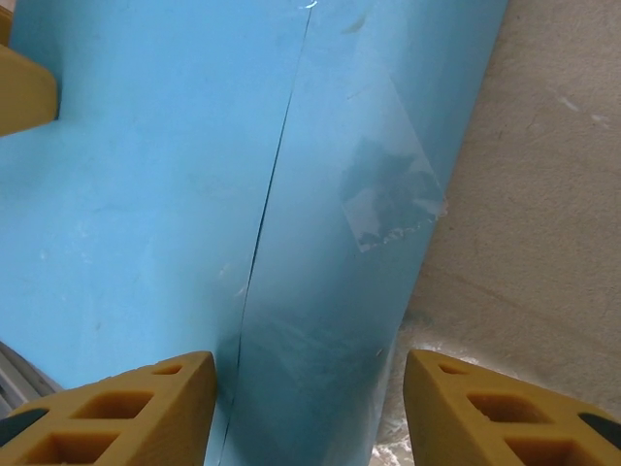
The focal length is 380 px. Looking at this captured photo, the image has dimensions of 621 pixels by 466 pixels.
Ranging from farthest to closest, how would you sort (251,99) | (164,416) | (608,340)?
(608,340), (251,99), (164,416)

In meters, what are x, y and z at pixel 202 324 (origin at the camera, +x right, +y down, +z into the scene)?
(-0.026, 0.023, 0.095)

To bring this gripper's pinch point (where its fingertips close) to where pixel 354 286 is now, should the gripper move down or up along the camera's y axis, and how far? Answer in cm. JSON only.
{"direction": "up", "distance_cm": 2.2}

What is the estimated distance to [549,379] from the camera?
11.8 centimetres

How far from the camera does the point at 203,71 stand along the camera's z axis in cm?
9.2

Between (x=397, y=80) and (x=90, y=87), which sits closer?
(x=397, y=80)

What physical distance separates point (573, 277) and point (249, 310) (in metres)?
0.10

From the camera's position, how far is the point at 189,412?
7.7 cm

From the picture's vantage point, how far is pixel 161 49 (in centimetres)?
9.9

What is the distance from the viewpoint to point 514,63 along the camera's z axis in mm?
124

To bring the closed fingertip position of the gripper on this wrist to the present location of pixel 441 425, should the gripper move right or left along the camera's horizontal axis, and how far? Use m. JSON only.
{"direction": "right", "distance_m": 0.024}

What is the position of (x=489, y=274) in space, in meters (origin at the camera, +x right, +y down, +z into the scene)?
(0.061, 0.015, 0.127)

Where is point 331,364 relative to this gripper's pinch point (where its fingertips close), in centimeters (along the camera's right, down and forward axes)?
(0.4, -0.5, -1.0)

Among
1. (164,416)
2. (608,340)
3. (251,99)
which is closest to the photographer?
(164,416)

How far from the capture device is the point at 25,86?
109mm

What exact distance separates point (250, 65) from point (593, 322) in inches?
4.73

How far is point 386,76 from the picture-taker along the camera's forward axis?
7.3 cm

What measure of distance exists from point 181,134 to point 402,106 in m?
0.05

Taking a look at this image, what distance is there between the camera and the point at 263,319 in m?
0.09

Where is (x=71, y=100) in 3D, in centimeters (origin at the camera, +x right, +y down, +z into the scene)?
(-7.3, -4.0, 11.7)

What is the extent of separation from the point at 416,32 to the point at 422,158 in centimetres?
2.4

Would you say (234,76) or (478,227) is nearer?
(234,76)

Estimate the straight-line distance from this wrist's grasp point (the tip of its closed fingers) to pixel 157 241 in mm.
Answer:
51

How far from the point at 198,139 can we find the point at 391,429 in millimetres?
123

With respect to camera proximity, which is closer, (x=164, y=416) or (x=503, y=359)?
(x=164, y=416)

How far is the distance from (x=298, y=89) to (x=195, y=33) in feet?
0.11

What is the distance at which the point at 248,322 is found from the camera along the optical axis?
88 mm
